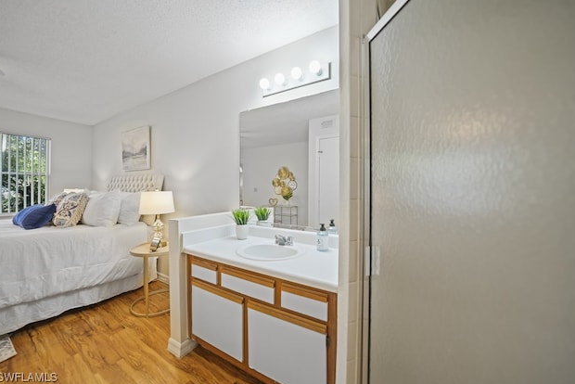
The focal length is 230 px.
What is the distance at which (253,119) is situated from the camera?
81.3 inches

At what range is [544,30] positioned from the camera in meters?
0.37

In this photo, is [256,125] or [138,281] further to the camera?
[138,281]

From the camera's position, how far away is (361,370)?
2.77 ft

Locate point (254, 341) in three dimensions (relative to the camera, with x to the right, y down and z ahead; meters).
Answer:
(-0.18, 0.84, 1.31)

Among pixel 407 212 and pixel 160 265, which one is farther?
pixel 160 265

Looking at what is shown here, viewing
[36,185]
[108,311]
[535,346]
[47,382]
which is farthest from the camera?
[36,185]

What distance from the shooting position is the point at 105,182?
4051 mm

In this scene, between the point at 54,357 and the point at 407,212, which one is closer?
the point at 407,212

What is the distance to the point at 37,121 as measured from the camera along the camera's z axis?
3.81 metres

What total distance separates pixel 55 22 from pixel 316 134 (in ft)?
6.71

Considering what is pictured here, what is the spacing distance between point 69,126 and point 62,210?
8.53 ft

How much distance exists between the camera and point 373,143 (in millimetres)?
795

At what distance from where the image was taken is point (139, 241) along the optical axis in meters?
2.71

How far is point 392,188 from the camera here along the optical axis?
0.71 m

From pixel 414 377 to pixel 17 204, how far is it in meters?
5.62

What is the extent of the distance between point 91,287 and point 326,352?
8.09 feet

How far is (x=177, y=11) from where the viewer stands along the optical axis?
1555 millimetres

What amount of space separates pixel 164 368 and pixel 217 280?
0.72 metres

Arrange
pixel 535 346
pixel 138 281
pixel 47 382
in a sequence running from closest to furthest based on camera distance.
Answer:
pixel 535 346, pixel 47 382, pixel 138 281

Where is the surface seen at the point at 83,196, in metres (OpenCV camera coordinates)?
(-2.33, 0.05, 2.68)

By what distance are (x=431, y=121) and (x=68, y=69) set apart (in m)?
3.28

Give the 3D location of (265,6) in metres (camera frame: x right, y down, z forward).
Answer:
(-0.14, -1.21, 1.51)
